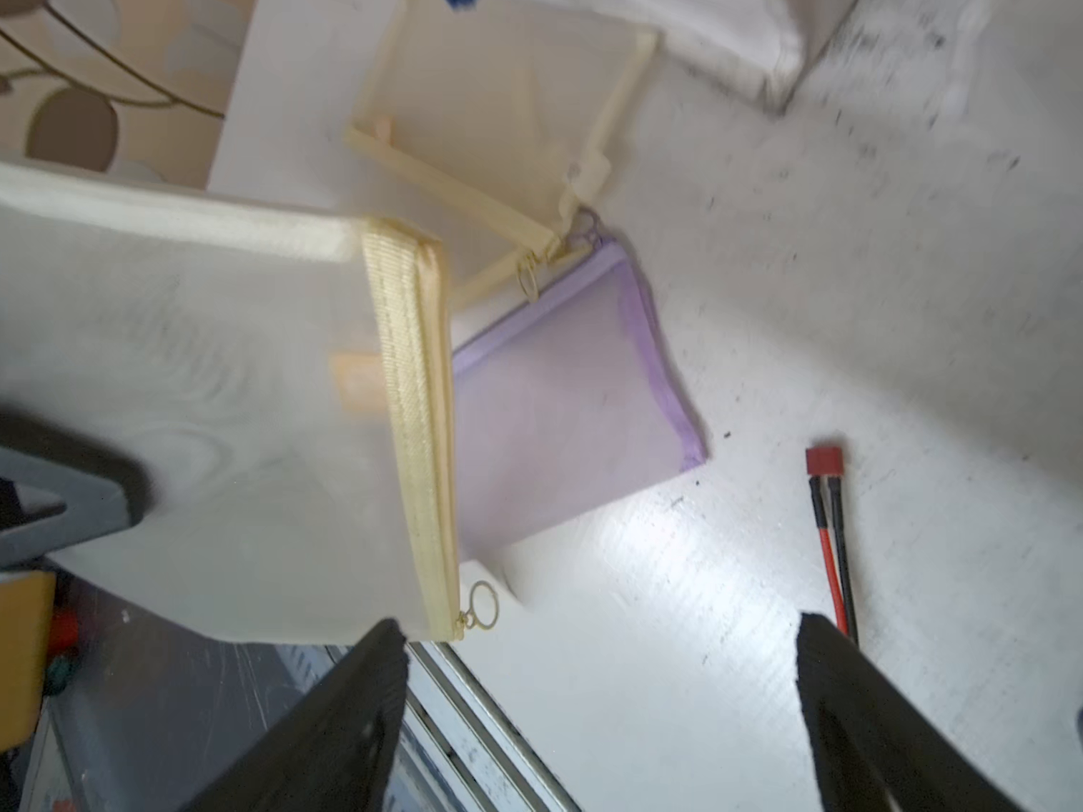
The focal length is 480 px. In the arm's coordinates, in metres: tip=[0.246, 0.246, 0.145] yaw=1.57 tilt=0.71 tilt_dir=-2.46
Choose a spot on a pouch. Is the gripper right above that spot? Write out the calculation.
Pouch: at (191, 384)
Where the gripper would land: (741, 516)
Offset right in the image ≈ -0.111 m
Offset up in the image ≈ 0.049 m
Image right, in the arm's axes = (cos(yaw), sin(yaw)) = (cos(1.57), sin(1.57)) = (0.001, 1.000)
Image up, in the arm's axes = (-sin(yaw), cos(yaw)) = (-1.000, 0.001)
Move = offset right * image right + offset up * image up = -0.111 * (0.001, 1.000) + 0.049 * (-1.000, 0.001) = (-0.049, -0.111) m
New position = tip + move = (0.246, 0.246) + (-0.049, -0.111) = (0.197, 0.135) m
Distance to move = sqrt((-0.049)^2 + (-0.111)^2) = 0.121 m
Lined up (within 0.02 m)? 0.121 >= 0.02, so no
